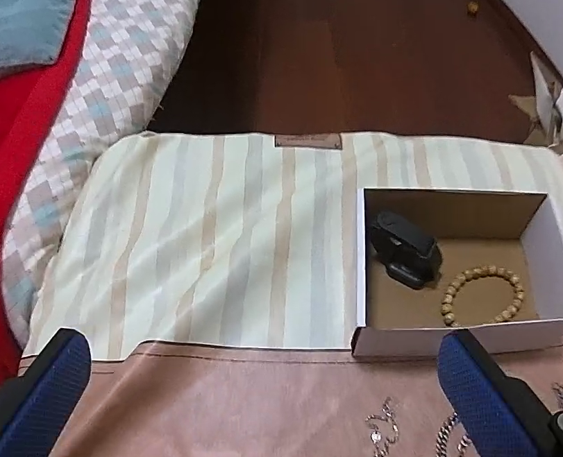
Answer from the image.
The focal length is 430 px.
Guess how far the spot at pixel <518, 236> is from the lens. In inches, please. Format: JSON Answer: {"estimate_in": 14.7}
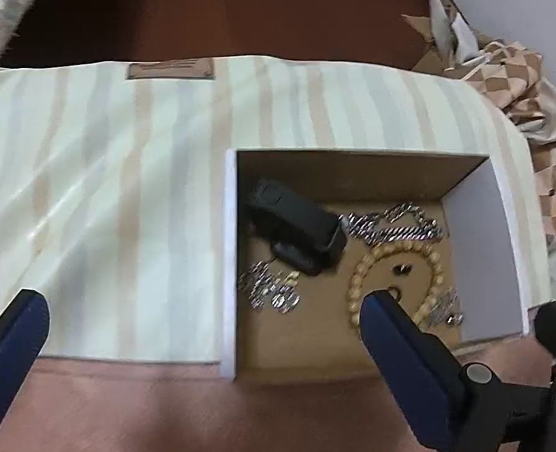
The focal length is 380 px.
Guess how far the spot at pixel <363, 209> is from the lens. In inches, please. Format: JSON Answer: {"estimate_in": 10.7}
